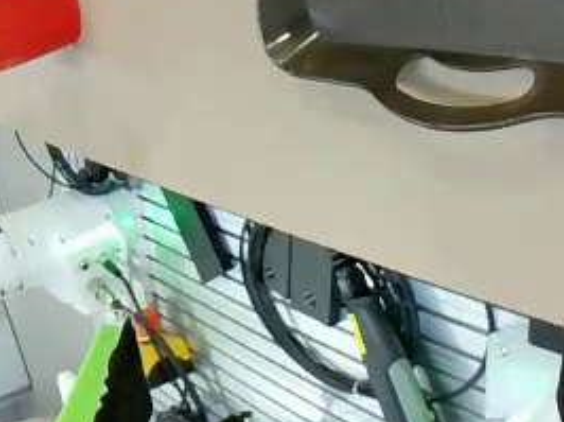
the surface at 177,401 depth from viewpoint (cm):
110.6
farthest of the surface at 319,317 and the surface at 98,310:
surface at 98,310
the surface at 482,94 to the surface at 177,401 dist (cm):
84.9
real distance the surface at 223,51 to the surface at 319,317 (cm):
33.4
est. distance the surface at 98,310 to the surface at 499,196 (cm):
83.4
